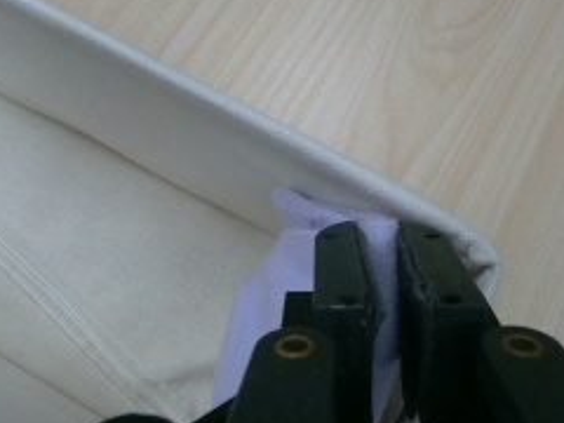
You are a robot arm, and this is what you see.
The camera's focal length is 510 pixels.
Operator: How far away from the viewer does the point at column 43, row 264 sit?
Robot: 21.7 cm, roughly.
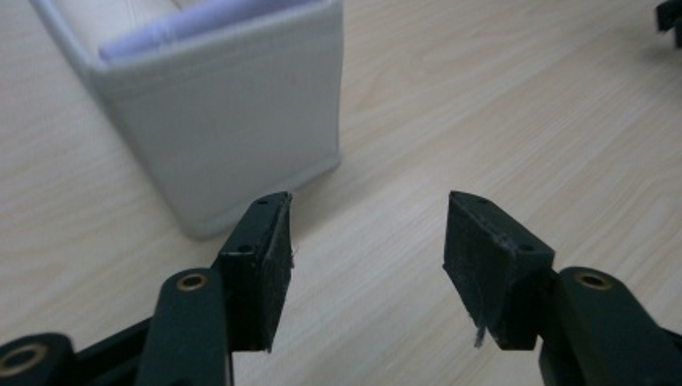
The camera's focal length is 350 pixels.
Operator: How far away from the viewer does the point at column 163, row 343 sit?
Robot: 5.4 cm, roughly.
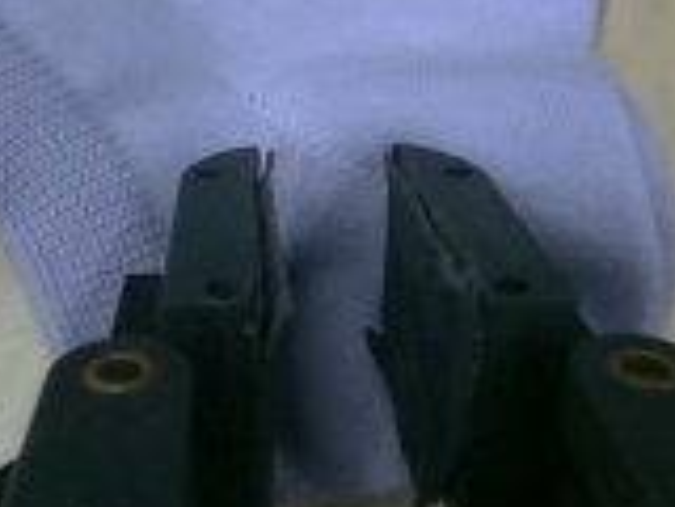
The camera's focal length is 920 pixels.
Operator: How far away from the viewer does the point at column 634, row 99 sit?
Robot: 12.3 cm, roughly.
